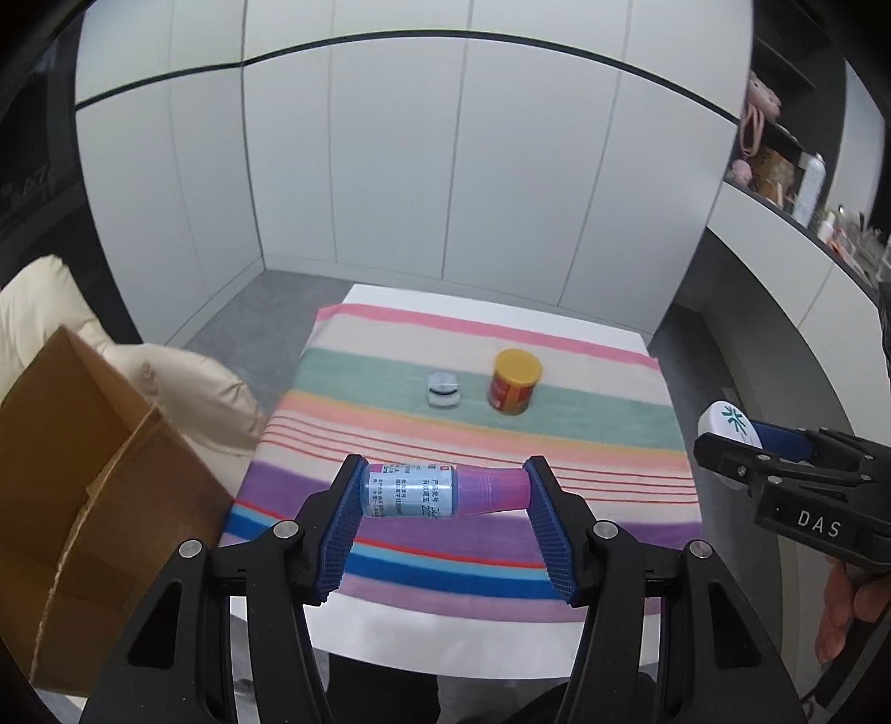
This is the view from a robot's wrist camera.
* **farthest of the yellow lid @ column 518, row 368 and the small bottle @ column 406, row 488:** The yellow lid.
* **the yellow lid @ column 518, row 368 real width:** 57 mm.
* **the small bottle @ column 406, row 488 to the yellow lid @ column 518, row 368 straight line:** 308 mm.
